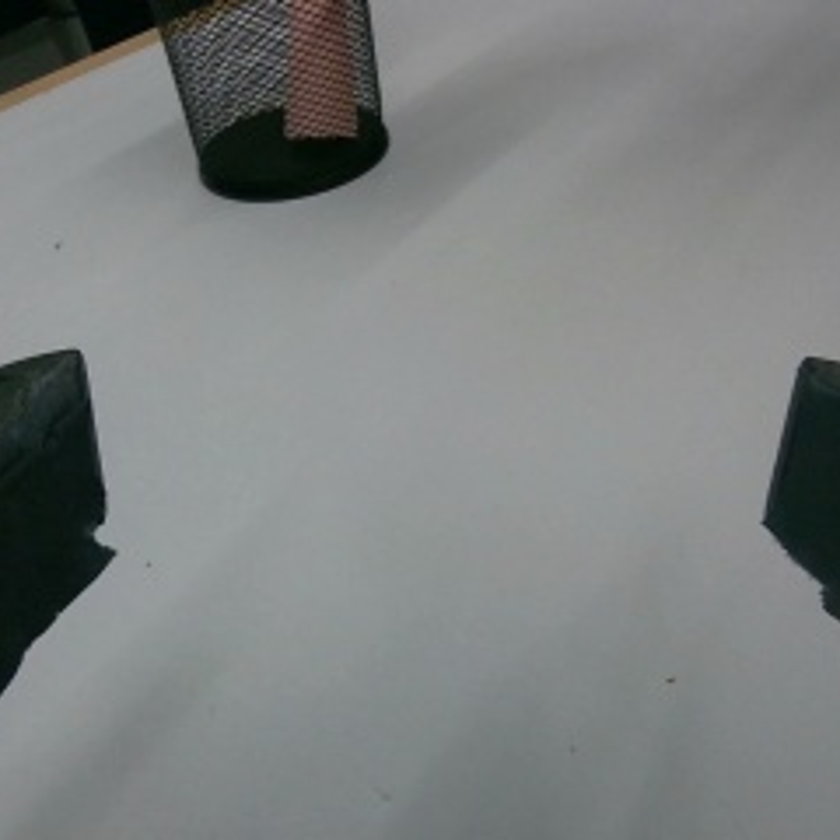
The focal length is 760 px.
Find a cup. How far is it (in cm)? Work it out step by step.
Location: (274, 96)
Edges: (180, 99), (379, 99)
Apparent span = 379 - 180 = 199 px
Real span ~ 8.1 cm
Distance from the camera = focal length * real span / apparent span = 760 * 8.1 / 199 = 30.9 cm
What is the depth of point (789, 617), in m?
0.143
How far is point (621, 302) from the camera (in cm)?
22.5
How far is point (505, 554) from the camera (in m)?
0.163
